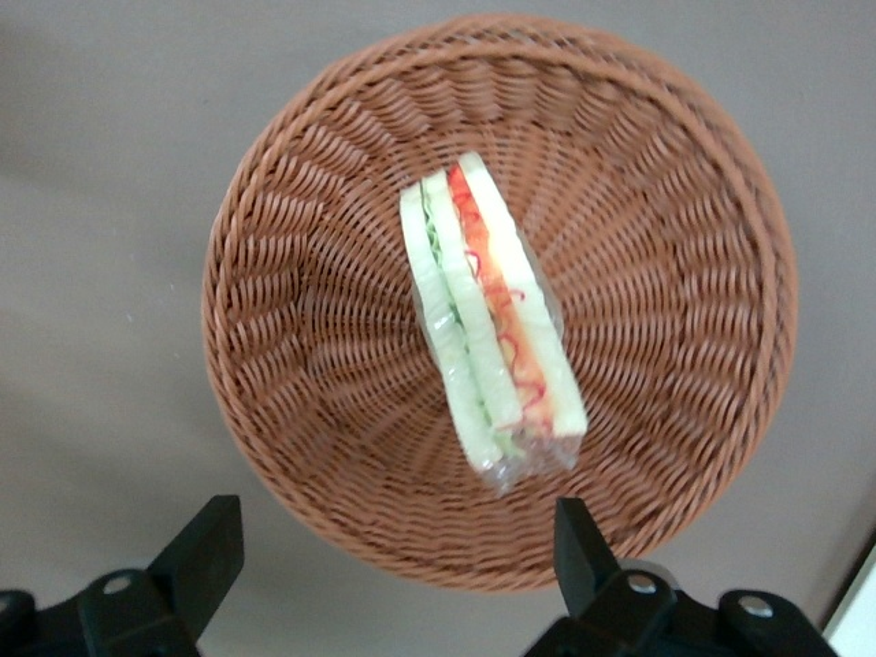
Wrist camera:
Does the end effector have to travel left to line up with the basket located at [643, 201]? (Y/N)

N

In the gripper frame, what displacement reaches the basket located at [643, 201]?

12.0 cm right, 10.2 cm up, 13.6 cm forward

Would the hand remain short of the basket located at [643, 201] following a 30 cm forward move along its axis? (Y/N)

N

